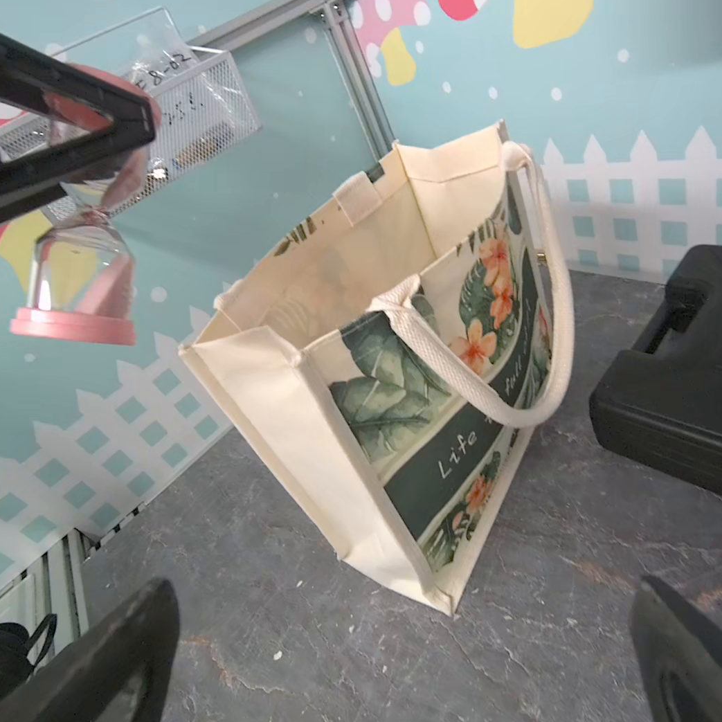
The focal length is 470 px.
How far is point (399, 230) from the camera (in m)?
0.463
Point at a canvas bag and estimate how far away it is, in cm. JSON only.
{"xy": [372, 358], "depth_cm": 27.7}
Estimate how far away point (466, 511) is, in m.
0.379
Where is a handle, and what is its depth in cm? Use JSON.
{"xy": [428, 347], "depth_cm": 26.4}
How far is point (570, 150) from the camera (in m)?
0.598
